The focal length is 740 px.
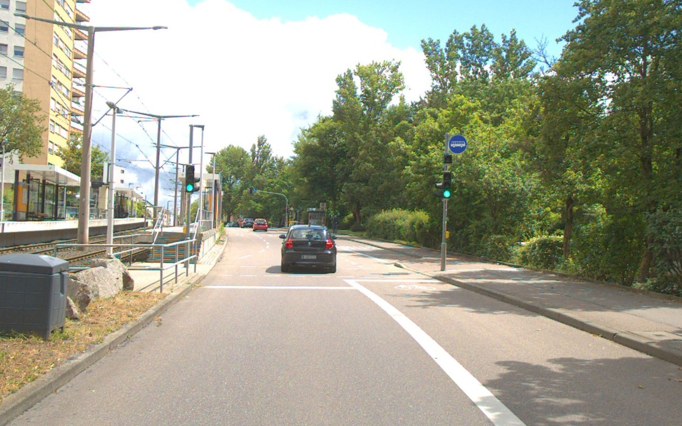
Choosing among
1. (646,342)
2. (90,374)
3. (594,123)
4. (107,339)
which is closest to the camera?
(90,374)

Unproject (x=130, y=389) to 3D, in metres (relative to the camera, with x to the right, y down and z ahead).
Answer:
(-1.91, 1.53, 6.62)

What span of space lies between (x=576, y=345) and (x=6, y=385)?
6.73 metres

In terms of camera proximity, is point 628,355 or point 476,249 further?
point 476,249

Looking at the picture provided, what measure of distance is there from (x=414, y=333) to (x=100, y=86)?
26937 mm

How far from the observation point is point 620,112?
51.0 ft

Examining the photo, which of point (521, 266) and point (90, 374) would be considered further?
point (521, 266)

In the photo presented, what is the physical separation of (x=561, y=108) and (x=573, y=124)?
1.55 meters

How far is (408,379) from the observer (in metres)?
7.27

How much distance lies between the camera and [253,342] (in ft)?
30.5

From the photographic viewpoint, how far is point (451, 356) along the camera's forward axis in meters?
8.57

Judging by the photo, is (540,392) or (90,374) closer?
(540,392)

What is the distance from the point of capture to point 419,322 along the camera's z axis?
11.5 m

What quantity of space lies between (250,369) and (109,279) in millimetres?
5475

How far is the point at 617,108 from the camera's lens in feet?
53.5

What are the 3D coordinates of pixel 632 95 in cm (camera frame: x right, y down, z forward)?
(599, -230, 1531)

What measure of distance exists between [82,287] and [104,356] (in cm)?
233

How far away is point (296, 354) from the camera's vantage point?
8688 mm

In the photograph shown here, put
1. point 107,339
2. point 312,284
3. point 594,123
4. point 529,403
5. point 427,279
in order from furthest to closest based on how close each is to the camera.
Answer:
point 427,279
point 312,284
point 594,123
point 107,339
point 529,403

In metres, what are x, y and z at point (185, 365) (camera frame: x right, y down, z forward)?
(-1.66, 1.55, 7.77)

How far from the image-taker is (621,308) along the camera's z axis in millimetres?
12798

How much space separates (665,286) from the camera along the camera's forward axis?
50.7 feet

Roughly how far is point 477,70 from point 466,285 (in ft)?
196
